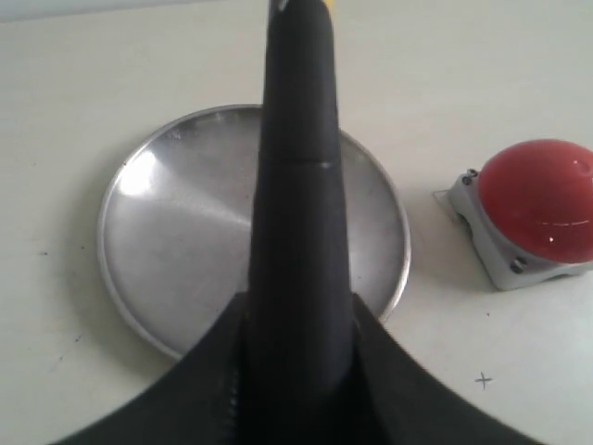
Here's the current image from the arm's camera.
Of point x=517, y=357 and point x=246, y=375, which is a longer way from the camera? Reply in plain English.
Farther: point x=517, y=357
Between point x=454, y=109 and point x=103, y=157, which is nearer the lens? Reply in plain English.
Point x=103, y=157, by the look of it.
Depth of point x=590, y=366 from the viewer? Measure in centimeters. Reply in plain English.
Around 29.3 cm.
So how far is point x=103, y=157 from point x=590, y=366? Measure in centimeters. Reply in plain English.
Straight line: 35.7 cm.
